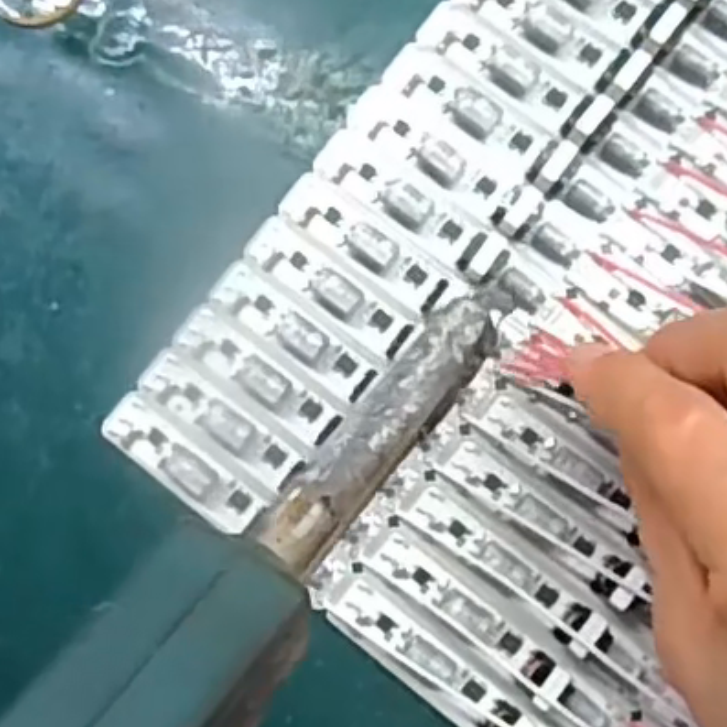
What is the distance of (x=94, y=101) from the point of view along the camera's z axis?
0.289 metres

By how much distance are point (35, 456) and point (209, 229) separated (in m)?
0.077

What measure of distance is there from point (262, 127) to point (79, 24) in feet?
0.196

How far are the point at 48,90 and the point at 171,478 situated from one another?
0.113 m

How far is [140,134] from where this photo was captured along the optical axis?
0.948 feet

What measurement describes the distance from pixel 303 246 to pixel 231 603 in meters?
0.133

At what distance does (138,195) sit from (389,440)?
0.119 metres

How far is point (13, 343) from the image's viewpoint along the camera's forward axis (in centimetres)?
28.3

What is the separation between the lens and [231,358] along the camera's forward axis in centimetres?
28.2

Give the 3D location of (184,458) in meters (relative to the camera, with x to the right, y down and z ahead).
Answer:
(-0.047, 0.025, 0.277)

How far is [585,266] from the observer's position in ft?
0.936

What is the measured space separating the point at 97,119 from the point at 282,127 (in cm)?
5.1

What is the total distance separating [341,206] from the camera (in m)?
0.286

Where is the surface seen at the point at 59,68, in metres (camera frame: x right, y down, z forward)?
(-0.085, -0.082, 0.289)

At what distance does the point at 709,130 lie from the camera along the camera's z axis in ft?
0.946

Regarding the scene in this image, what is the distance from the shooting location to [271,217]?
28.5 cm

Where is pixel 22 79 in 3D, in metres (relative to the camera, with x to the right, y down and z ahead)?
(-0.095, -0.079, 0.289)

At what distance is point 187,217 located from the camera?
28.7cm
